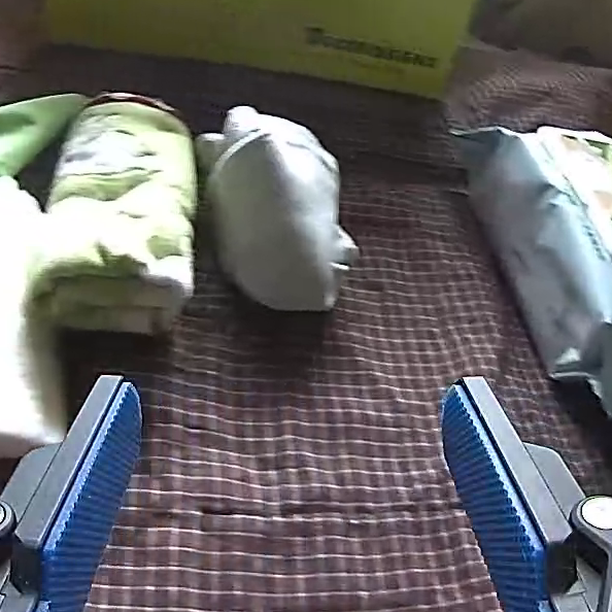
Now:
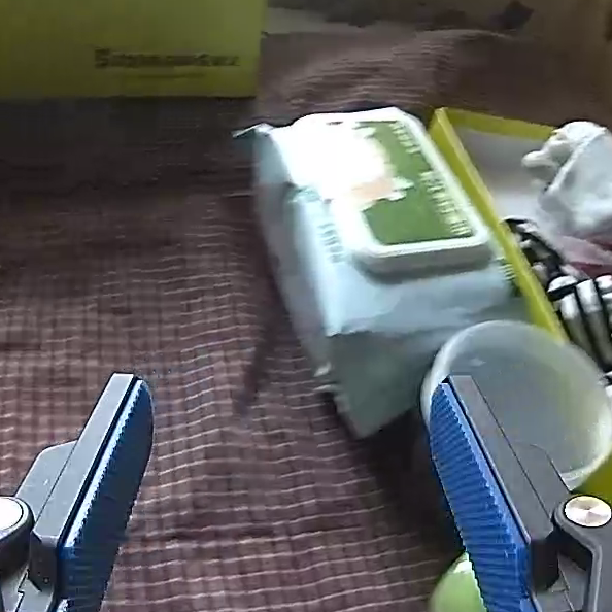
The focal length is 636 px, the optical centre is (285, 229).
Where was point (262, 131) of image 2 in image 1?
[507, 133]
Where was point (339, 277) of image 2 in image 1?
[605, 273]
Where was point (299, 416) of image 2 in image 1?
[538, 399]
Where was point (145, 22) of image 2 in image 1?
[363, 9]
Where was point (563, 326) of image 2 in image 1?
out of view
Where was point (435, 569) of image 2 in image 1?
out of view
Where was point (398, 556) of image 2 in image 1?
out of view
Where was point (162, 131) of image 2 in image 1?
[368, 118]
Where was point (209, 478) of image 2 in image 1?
hidden
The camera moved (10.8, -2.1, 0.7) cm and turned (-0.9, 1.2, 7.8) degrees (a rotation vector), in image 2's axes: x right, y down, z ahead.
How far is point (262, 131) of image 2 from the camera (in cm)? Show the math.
Match in image 1: (507, 133)
Lens distortion: too large to triangulate
Estimated depth ≈ 29.5 cm
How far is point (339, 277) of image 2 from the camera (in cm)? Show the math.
Match in image 1: (605, 273)
Lens distortion: too large to triangulate
Estimated depth ≈ 23.3 cm
